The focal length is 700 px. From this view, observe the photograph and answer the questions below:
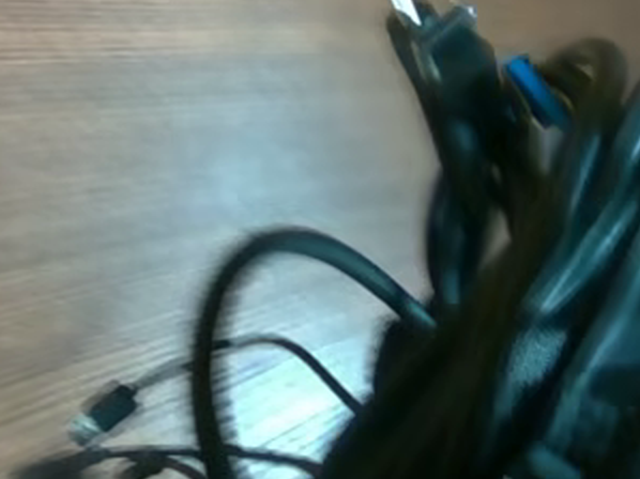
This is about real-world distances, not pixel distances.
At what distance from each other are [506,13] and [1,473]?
0.408 meters

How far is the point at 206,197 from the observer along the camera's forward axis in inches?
13.10

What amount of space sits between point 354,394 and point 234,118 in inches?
7.02

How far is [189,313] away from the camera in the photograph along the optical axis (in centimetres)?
33.2

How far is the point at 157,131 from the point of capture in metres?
0.312

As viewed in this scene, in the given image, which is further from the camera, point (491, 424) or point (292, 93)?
point (292, 93)

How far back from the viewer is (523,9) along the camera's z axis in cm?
48.7

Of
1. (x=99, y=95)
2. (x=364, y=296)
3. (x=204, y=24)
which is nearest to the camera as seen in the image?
(x=99, y=95)

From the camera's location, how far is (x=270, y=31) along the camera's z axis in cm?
34.9

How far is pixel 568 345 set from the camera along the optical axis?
0.111m

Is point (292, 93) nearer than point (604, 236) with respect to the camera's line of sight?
No

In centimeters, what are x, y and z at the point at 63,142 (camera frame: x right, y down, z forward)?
(-10.6, -4.0, 28.5)

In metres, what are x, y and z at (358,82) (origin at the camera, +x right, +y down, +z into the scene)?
(0.021, -0.088, 0.391)

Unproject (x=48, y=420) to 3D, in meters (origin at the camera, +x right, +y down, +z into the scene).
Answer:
(-0.116, 0.077, 0.291)

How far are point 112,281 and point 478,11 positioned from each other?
0.976ft

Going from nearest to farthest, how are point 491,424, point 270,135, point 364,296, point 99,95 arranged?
point 491,424, point 99,95, point 270,135, point 364,296

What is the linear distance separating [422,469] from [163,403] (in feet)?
0.773

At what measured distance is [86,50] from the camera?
11.33 inches

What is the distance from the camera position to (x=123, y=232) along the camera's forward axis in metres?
0.306

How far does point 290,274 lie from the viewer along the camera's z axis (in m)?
0.371

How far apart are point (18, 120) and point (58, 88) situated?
22 mm

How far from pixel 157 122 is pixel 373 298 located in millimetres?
172
